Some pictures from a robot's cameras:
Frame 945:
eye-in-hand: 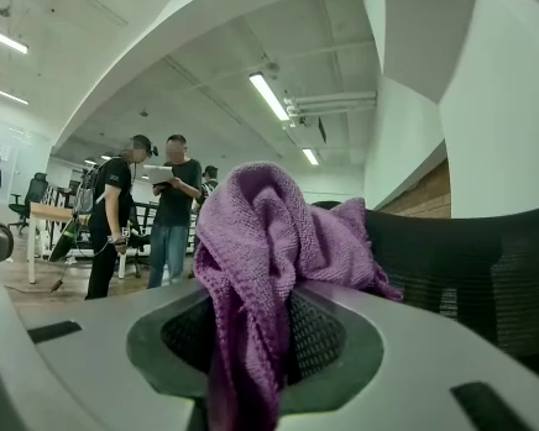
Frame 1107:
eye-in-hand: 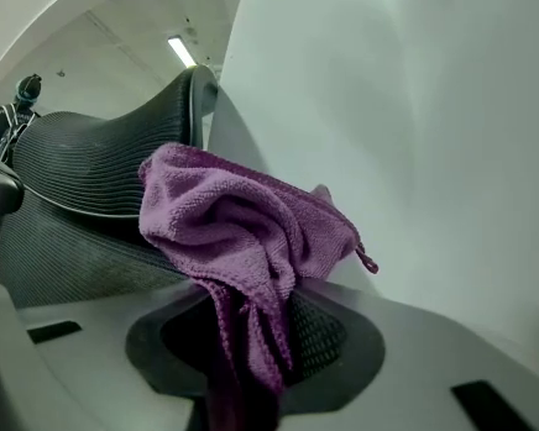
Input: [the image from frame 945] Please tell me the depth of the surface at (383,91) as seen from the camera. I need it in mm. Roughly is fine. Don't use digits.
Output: one thousand five hundred thirty-eight millimetres
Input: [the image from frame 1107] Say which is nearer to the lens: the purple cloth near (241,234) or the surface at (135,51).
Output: the purple cloth near (241,234)
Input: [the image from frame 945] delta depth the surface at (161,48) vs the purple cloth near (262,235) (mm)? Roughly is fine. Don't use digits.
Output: seven hundred ninety-three millimetres
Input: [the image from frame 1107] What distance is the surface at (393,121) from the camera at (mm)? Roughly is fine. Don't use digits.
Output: one hundred forty-two millimetres
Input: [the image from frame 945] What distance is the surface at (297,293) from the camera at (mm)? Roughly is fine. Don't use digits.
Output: eighty-eight millimetres
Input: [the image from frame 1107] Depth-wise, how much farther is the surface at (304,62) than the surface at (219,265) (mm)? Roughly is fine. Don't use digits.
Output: sixty-one millimetres
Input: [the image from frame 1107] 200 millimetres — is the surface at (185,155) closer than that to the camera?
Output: yep
